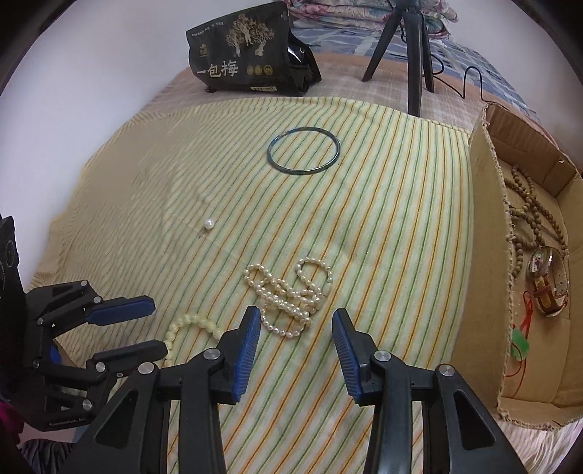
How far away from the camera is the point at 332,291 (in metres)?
0.140

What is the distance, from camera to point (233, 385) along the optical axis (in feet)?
0.209

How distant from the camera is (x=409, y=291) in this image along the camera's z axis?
0.426ft

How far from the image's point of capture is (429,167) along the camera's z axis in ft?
0.547

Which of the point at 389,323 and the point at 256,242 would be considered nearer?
the point at 389,323

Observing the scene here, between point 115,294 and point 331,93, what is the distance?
356mm

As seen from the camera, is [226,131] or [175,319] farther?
[226,131]

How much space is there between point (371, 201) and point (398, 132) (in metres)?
0.104

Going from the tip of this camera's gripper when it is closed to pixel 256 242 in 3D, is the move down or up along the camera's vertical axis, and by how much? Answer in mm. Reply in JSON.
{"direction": "up", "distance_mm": 45}

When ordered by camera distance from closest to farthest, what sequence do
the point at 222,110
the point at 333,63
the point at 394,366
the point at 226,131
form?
the point at 394,366
the point at 226,131
the point at 222,110
the point at 333,63

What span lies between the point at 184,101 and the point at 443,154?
443 millimetres

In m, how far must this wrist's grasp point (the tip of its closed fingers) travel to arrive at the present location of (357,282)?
0.045

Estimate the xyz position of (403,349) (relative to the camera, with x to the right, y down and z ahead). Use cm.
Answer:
(6.7, 5.9, 11.6)

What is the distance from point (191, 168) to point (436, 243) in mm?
245

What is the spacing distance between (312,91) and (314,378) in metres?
0.336

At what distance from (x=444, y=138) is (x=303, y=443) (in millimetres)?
305

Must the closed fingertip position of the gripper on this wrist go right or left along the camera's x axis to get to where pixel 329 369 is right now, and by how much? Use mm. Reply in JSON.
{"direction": "right", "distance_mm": 20}

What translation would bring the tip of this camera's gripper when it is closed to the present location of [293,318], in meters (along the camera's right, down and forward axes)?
(-0.001, 0.005, 0.008)

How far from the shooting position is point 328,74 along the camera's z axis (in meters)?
0.280

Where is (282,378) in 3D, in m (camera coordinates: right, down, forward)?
(-0.007, 0.077, 0.122)

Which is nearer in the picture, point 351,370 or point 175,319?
point 351,370

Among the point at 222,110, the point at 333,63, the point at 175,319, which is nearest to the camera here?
the point at 175,319

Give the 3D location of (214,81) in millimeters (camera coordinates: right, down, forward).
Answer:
(-139, -303, 291)

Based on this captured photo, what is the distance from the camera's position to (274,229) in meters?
0.165

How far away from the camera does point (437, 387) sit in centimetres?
5.6

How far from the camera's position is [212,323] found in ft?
0.463

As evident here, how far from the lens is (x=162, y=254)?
0.176 metres
